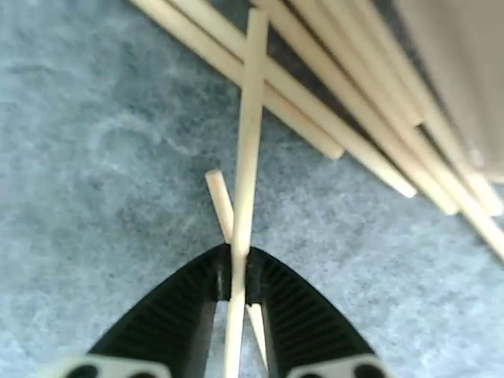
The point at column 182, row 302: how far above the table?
About 3.7 centimeters.
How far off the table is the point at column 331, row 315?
About 4.1 centimeters.
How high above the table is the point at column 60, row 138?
About 0.0 centimeters.
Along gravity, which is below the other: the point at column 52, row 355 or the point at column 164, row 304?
The point at column 52, row 355.
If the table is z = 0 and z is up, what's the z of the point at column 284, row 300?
About 3.4 centimeters.
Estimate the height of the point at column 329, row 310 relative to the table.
About 3.8 centimeters.
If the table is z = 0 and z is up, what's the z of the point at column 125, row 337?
About 5.1 centimeters.
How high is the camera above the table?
About 11.3 centimeters.
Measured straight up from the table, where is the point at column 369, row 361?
About 5.7 centimeters.
